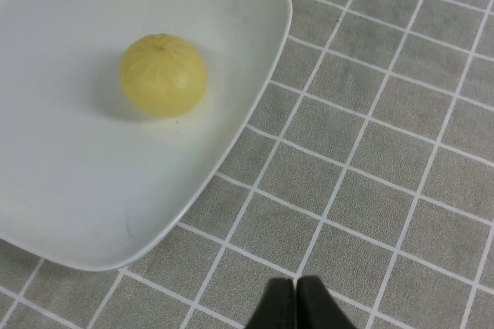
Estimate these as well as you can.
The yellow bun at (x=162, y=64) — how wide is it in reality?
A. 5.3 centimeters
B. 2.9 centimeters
A
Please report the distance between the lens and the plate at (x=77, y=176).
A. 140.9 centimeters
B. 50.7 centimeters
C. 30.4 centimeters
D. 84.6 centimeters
C
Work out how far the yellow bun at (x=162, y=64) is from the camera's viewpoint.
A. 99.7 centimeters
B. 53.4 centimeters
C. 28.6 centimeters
C
